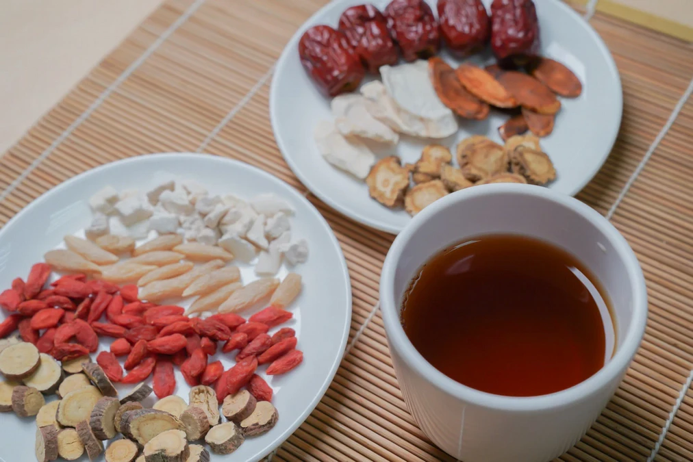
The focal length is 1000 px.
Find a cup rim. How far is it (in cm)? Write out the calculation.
Location: (500, 400)
Edge pixels: (380, 293), (646, 316)
Apparent span = √((646 − 380)² + (316 − 293)²) = 267 px
Real span ≈ 7.1 cm
Distance = focal length × real span ÷ apparent span = 1000 × 7.1 ÷ 267 = 26.6 cm
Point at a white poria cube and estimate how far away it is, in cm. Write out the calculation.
Location: (270, 205)
Edge pixels: (250, 201), (293, 209)
Apparent span = √((293 − 250)² + (209 − 201)²) = 44 px
Real span ≈ 1.6 cm
Distance = focal length × real span ÷ apparent span = 1000 × 1.6 ÷ 44 = 36.4 cm
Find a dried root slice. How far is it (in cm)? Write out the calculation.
Location: (148, 424)
Edge pixels: (120, 426), (181, 422)
Apparent span = √((181 − 120)² + (426 − 422)²) = 61 px
Real span ≈ 1.9 cm
Distance = focal length × real span ÷ apparent span = 1000 × 1.9 ÷ 61 = 31.1 cm
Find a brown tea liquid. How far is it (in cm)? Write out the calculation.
Location: (508, 315)
Edge pixels: (404, 299), (612, 328)
Apparent span = √((612 − 404)² + (328 − 299)²) = 210 px
Real span ≈ 6.3 cm
Distance = focal length × real span ÷ apparent span = 1000 × 6.3 ÷ 210 = 30.0 cm
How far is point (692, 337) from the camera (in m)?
0.339
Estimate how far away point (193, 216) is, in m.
0.366
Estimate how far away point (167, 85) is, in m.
0.424
